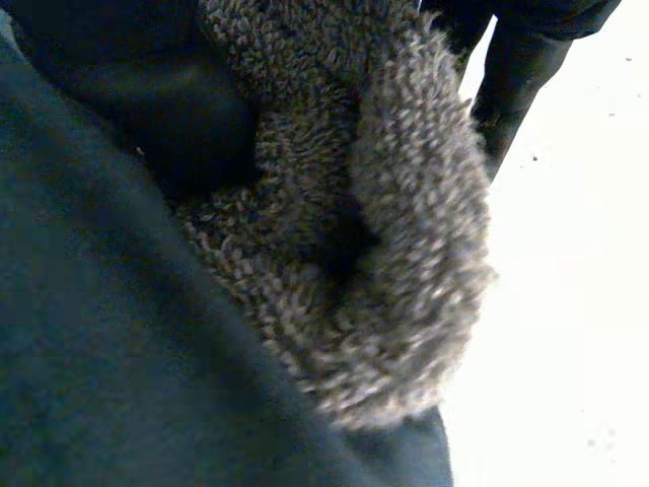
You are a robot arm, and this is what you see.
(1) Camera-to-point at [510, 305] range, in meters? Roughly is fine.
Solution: around 0.50 m
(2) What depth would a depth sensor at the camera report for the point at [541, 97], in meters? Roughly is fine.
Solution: around 0.51 m
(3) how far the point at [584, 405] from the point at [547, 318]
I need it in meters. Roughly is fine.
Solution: around 0.12 m
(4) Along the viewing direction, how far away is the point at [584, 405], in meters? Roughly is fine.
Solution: around 0.49 m
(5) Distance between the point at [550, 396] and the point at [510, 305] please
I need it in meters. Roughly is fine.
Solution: around 0.12 m
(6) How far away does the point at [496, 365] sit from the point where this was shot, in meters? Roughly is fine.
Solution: around 0.50 m
